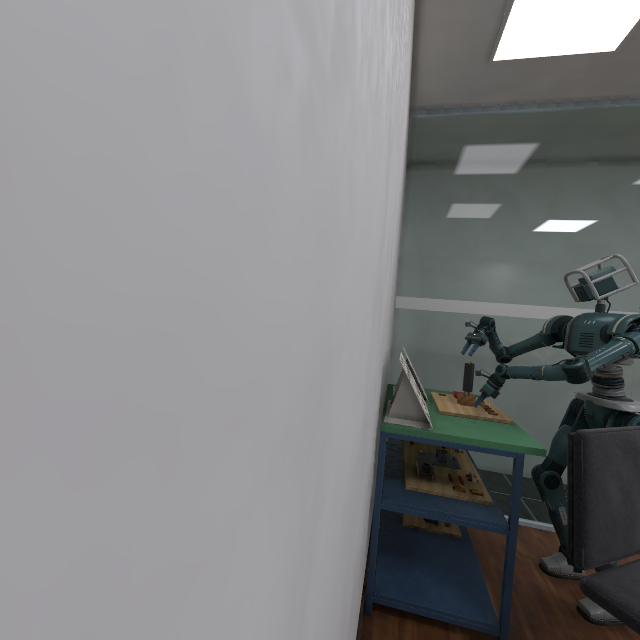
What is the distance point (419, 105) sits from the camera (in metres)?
2.241

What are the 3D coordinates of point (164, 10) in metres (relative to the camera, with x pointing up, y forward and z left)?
(0.061, 0.067, 0.031)

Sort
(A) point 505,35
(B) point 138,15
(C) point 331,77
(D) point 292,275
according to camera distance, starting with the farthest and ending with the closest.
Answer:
(A) point 505,35
(C) point 331,77
(D) point 292,275
(B) point 138,15

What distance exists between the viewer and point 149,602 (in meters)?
0.078

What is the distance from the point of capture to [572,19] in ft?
5.027

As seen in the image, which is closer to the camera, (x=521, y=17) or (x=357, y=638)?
(x=357, y=638)

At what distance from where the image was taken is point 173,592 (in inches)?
3.41

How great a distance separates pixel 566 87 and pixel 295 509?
2.719 meters

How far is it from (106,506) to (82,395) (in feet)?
0.077

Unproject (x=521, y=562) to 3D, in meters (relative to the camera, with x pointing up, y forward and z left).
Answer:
(-1.272, 1.769, -1.057)

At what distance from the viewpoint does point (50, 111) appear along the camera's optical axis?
0.156 ft

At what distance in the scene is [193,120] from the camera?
7.8cm

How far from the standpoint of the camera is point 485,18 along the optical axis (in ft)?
5.180

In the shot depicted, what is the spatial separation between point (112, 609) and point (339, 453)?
320 millimetres

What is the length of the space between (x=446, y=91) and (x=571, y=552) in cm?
238.4

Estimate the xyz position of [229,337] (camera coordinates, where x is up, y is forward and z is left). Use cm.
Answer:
(-0.5, 10.4, 2.8)

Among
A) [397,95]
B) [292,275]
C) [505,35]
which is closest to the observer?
[292,275]

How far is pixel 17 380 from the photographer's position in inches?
1.83

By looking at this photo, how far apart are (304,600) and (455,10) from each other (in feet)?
7.159

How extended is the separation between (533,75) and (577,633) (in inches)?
106.56

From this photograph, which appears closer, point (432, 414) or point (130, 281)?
point (130, 281)

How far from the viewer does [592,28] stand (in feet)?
5.144

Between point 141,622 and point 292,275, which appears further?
point 292,275
